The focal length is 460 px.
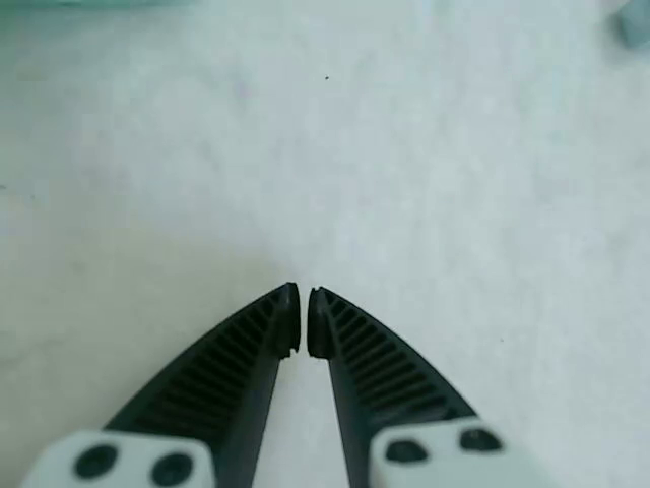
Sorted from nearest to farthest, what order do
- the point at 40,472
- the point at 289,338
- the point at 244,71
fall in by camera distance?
the point at 40,472, the point at 289,338, the point at 244,71

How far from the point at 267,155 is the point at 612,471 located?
193 mm

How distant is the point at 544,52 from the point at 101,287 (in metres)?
0.20

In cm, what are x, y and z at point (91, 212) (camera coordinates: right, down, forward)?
(-8.5, -1.1, 16.1)

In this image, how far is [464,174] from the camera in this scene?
0.620 feet

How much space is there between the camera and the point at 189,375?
0.10m

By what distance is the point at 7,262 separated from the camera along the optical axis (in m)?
0.15

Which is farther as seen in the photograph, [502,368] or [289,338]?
[502,368]

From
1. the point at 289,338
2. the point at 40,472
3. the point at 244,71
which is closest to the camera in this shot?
the point at 40,472

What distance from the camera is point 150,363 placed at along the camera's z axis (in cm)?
15.8

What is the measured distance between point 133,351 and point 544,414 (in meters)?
0.16

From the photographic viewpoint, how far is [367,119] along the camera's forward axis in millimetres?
182

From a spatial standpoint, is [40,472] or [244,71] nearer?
[40,472]

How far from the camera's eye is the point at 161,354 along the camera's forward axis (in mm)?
159

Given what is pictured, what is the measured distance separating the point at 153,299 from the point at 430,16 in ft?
0.51

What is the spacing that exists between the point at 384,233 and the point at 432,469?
11.2cm

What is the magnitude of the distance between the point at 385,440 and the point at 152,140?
0.14 m

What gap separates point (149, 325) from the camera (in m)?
0.16

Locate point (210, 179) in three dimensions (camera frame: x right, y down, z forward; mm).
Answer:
(-46, -24, 169)

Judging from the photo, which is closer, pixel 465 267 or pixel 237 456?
pixel 237 456

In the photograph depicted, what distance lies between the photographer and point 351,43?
0.603 feet

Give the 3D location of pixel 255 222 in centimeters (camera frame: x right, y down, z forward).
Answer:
(-3.0, -0.8, 17.0)

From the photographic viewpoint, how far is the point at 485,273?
18.8 cm
